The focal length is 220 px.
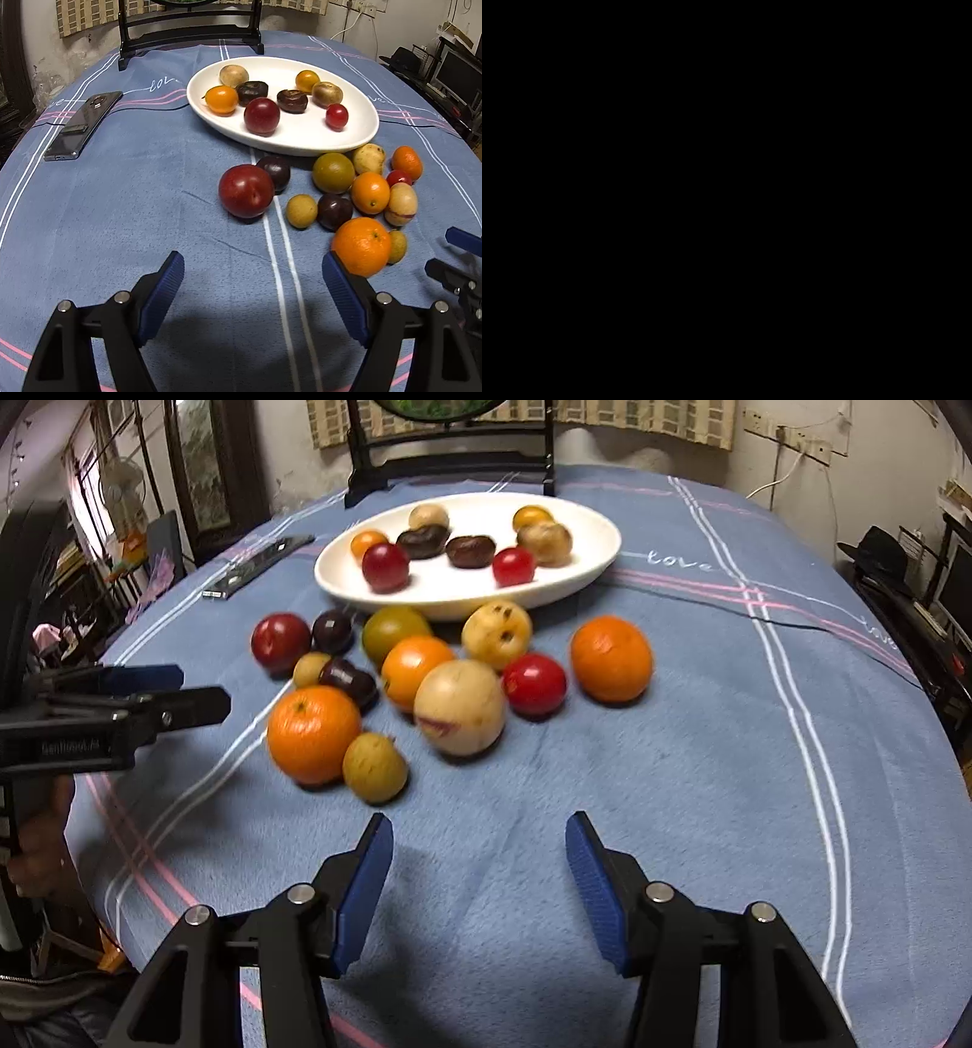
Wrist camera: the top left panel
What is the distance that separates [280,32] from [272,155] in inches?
25.88

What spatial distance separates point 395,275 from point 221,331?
0.473ft

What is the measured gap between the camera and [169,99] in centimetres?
28.3

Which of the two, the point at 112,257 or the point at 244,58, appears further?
the point at 244,58

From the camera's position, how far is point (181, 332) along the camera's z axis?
0.12 meters

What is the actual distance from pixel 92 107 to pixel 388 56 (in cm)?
165.3

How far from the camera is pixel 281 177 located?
7.06 inches

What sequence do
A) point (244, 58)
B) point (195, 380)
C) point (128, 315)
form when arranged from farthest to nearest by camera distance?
1. point (244, 58)
2. point (195, 380)
3. point (128, 315)

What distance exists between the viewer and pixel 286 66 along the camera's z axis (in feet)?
1.08

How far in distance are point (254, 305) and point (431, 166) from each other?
0.32 m

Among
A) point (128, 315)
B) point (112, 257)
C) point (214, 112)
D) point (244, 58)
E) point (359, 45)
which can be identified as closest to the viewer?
point (128, 315)

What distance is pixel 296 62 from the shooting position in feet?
1.07

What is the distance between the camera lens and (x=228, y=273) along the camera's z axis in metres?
0.14

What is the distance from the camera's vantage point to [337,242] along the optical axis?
0.14 metres

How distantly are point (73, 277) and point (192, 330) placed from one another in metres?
0.11

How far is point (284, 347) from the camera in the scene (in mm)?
111

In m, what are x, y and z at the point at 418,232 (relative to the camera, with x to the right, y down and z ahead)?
(0.178, 0.038, 0.166)

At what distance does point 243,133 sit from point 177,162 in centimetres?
7.0

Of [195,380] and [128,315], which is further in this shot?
[195,380]

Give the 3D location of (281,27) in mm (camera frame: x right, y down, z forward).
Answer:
(208, -925, 927)

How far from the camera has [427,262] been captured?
124 millimetres

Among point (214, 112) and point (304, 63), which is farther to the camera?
point (304, 63)

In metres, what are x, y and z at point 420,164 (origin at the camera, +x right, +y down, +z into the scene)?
(0.207, -0.036, 0.190)
